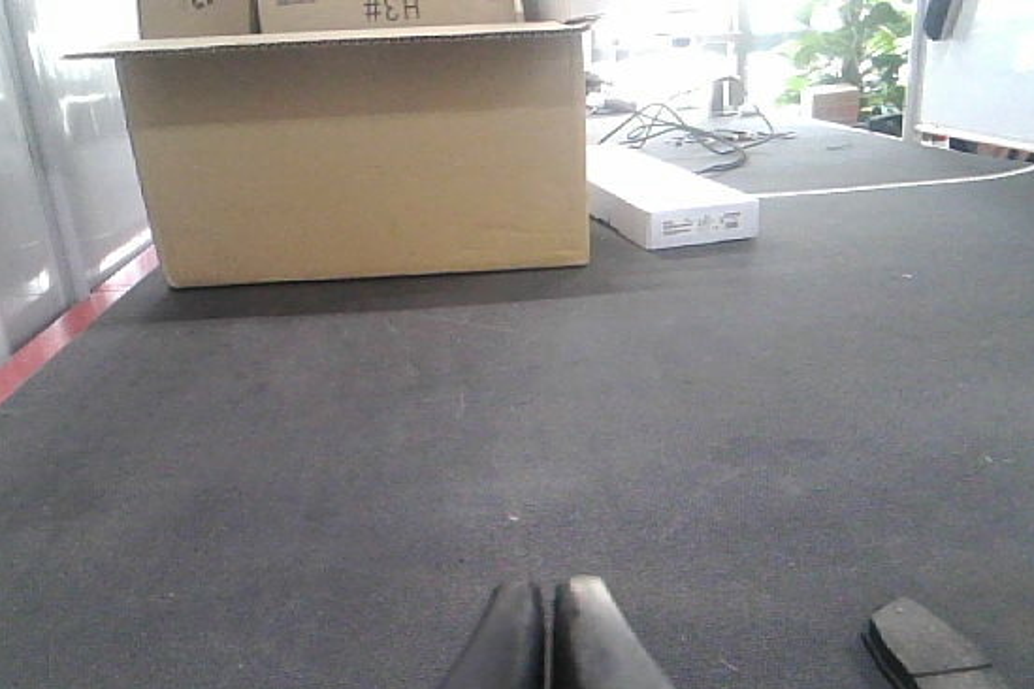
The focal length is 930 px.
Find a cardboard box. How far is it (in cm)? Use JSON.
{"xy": [334, 155], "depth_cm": 95.7}
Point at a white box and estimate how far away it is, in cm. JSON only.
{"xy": [660, 206], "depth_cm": 108.0}
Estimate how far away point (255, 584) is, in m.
0.464
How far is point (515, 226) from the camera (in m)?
1.000
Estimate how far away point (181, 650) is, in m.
0.418
